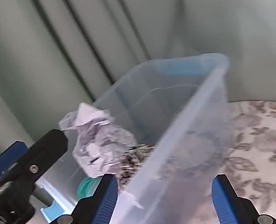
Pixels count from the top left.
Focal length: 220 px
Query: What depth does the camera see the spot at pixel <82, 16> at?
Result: Looks like 37.4 cm.
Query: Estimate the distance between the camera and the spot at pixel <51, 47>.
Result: Maybe 36.1 cm.
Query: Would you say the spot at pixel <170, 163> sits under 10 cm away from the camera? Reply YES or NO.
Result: NO.
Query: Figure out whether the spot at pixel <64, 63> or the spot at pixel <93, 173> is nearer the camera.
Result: The spot at pixel <93, 173> is in front.
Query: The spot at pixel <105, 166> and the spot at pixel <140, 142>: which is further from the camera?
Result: The spot at pixel <140, 142> is the farther one.
